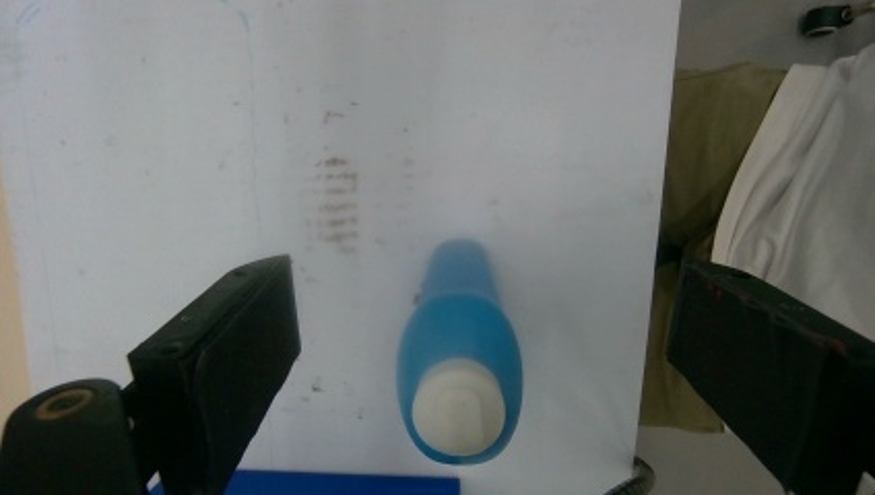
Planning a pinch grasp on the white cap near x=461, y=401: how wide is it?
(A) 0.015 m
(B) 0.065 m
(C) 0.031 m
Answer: (C)
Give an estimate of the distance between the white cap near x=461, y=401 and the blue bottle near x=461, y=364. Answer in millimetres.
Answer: 13 mm.
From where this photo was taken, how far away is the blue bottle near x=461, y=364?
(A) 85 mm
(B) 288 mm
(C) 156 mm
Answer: (C)
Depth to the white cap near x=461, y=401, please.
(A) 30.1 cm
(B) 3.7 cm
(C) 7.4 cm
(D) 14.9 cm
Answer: (D)
